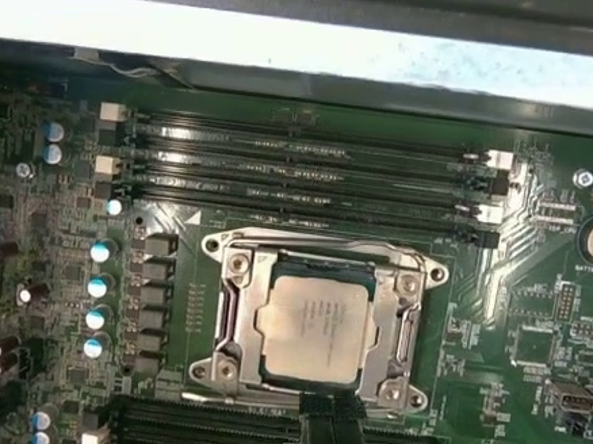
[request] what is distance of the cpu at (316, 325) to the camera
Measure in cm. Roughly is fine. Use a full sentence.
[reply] Relative to the camera, the cpu at (316, 325) sits at a depth of 22 cm.
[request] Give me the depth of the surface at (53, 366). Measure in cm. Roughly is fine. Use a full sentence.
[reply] Seen from the camera, the surface at (53, 366) lies at a depth of 24 cm.
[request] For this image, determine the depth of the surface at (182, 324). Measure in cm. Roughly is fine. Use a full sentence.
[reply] Relative to the camera, the surface at (182, 324) sits at a depth of 23 cm.
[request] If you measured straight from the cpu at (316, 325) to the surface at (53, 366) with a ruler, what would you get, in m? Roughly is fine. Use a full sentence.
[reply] The segment joining the cpu at (316, 325) and the surface at (53, 366) has a length of 0.12 m.
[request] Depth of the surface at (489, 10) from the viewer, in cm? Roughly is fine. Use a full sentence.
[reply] The z-distance from the camera to the surface at (489, 10) is 7 cm.
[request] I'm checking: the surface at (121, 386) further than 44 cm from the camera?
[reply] no
